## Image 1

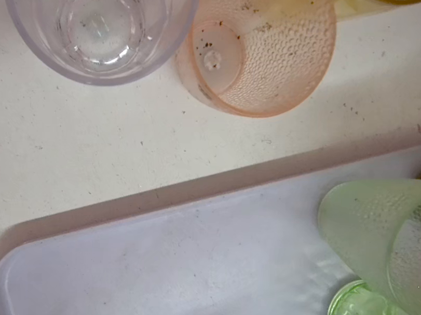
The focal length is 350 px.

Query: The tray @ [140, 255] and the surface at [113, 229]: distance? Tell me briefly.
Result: Somewhere around 27 mm.
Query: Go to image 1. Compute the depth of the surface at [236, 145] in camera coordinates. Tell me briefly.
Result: It's 264 mm away.
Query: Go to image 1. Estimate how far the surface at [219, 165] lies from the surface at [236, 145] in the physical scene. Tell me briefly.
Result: About 18 mm.
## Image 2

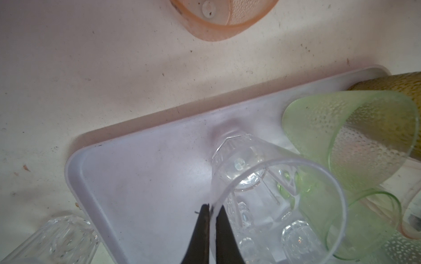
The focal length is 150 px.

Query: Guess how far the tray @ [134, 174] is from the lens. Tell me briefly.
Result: Estimated at 175 mm.
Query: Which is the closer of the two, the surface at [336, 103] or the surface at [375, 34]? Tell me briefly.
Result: The surface at [336, 103], it seems.
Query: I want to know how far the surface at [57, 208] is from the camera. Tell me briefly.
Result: The depth is 179 mm.
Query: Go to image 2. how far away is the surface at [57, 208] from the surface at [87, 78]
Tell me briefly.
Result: They're about 150 mm apart.
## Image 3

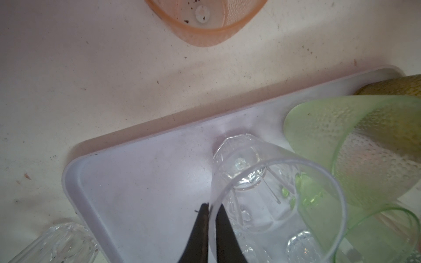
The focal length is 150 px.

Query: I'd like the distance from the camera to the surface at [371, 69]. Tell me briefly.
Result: Roughly 151 mm.
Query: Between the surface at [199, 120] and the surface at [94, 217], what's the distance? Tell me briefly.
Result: Just about 166 mm.
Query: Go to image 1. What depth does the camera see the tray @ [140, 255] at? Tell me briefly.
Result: It's 247 mm away.
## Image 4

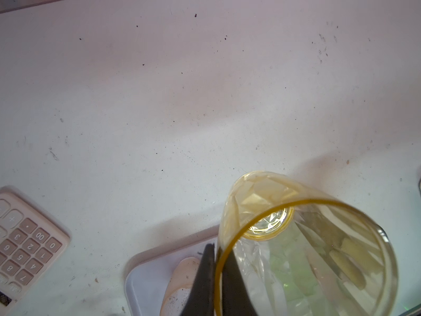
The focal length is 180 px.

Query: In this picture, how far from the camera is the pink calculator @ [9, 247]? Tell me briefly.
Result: Approximately 263 mm.
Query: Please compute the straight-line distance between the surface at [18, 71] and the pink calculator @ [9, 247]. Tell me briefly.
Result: roughly 238 mm
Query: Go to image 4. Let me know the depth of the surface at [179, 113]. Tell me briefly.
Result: Estimated at 297 mm.
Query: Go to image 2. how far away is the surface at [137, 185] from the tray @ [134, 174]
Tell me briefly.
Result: About 14 mm, straight-line.
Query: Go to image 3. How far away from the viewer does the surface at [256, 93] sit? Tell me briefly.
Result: The camera is 156 mm from the surface at [256, 93].
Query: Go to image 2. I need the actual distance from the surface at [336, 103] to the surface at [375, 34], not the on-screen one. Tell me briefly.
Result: Close to 134 mm.
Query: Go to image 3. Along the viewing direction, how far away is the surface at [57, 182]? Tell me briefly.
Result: About 163 mm.
